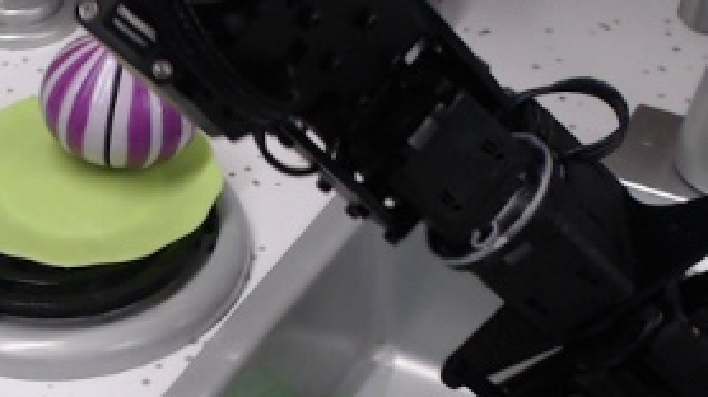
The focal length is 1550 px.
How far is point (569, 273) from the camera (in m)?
0.403
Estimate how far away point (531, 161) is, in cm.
38.8
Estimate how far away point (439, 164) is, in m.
0.378
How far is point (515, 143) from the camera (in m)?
0.385
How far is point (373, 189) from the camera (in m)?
0.390
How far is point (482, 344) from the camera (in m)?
0.441
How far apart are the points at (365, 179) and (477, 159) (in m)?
0.029
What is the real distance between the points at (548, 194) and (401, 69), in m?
0.049
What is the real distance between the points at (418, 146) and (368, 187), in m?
0.021
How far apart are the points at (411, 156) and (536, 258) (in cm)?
4.9
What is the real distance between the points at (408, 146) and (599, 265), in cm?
6.6
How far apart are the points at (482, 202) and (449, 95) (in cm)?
3.0
